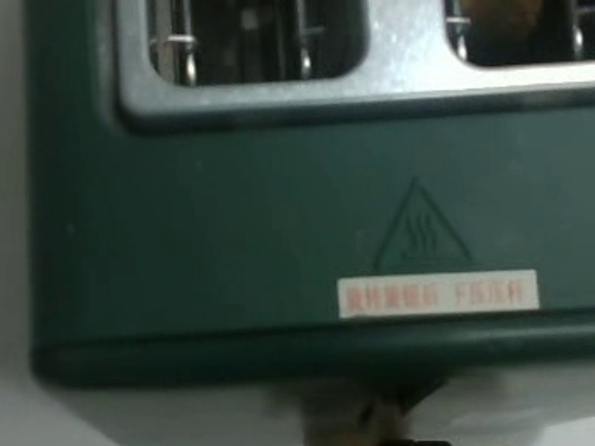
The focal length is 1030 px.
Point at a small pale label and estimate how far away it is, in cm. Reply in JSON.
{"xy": [461, 293], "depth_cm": 15.7}
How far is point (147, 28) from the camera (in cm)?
16.8
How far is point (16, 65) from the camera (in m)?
0.33
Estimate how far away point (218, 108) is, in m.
0.16
